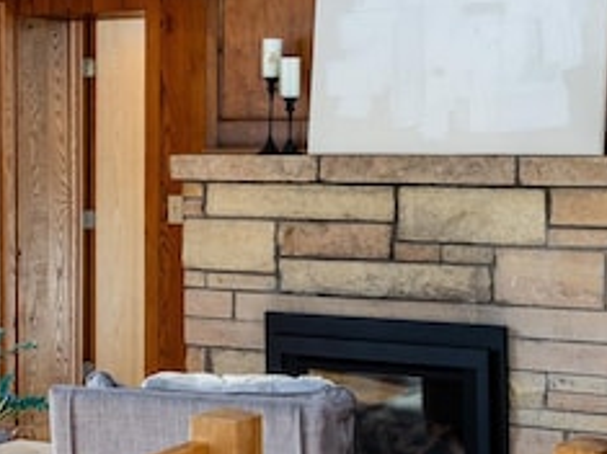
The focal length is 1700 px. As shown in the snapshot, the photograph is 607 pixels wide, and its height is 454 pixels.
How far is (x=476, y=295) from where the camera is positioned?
6128 millimetres

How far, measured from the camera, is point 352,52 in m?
6.45

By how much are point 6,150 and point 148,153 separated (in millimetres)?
693

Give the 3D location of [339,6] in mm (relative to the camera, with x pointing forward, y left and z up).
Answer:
(6482, -138, 845)

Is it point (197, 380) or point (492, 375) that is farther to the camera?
point (492, 375)

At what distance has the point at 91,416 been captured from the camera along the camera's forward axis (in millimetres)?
3765

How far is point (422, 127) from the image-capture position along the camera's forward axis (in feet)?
20.6

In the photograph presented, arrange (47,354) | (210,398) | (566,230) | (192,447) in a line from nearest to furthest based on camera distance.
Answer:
(192,447) < (210,398) < (566,230) < (47,354)

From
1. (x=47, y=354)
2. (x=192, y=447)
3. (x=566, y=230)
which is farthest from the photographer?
(x=47, y=354)

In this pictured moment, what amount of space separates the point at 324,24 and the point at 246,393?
2.97 meters

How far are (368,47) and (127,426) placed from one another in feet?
9.81

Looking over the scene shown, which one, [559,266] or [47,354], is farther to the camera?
[47,354]

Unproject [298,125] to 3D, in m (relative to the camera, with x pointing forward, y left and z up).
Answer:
(6.79, 0.02, 0.41)

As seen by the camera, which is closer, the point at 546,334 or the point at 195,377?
the point at 195,377

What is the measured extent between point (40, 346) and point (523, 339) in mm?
2698

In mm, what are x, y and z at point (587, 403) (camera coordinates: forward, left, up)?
(5909, -991, -617)

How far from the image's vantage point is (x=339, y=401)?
3725mm

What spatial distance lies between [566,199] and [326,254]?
101 centimetres

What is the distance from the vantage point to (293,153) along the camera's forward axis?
6744 mm

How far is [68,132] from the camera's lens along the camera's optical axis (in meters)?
7.82

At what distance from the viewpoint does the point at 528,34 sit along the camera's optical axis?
238 inches

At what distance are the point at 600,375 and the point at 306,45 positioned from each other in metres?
1.84

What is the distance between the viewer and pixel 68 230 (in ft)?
25.6
